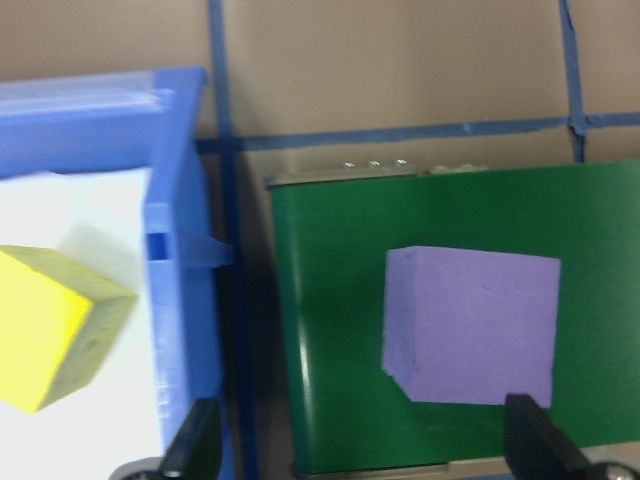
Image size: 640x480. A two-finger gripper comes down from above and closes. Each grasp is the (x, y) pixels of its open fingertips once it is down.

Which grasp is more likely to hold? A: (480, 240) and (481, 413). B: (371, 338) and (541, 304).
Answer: A

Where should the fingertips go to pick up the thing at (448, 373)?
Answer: [[452, 412], [472, 234]]

